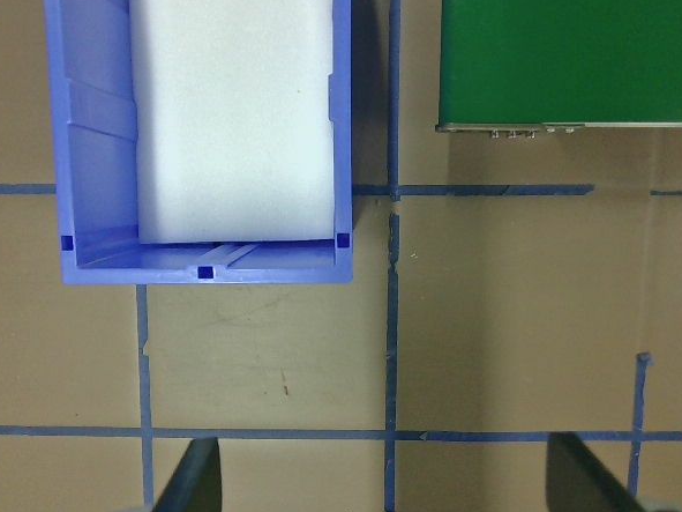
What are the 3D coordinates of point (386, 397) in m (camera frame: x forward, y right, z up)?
(0.482, 0.041, -0.127)

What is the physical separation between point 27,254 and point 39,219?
3.5 cm

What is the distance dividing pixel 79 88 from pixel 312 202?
0.616 feet

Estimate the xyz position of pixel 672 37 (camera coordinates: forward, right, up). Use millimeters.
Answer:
(392, 244, 161)

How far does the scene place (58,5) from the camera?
34.9 centimetres

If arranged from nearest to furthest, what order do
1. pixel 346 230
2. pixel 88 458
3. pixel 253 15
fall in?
1. pixel 346 230
2. pixel 253 15
3. pixel 88 458

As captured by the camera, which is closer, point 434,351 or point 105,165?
point 105,165

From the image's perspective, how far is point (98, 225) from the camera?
0.386 metres

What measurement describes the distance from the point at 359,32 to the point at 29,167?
0.310 meters

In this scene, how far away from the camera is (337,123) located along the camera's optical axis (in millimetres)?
347

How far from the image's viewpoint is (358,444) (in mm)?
488

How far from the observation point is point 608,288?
464 mm

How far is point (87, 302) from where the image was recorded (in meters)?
0.482

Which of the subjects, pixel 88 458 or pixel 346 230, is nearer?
pixel 346 230

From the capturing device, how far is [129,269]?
35.7 cm

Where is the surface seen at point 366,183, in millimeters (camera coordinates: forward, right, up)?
(461, 22, 63)

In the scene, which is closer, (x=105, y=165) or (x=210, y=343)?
(x=105, y=165)

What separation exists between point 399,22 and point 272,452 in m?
0.394

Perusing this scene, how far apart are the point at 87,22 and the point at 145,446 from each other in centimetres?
36.2

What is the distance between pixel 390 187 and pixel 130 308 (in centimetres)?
25.6

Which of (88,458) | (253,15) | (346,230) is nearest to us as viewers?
(346,230)

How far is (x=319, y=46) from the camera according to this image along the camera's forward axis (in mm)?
432

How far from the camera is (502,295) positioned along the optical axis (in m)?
0.468
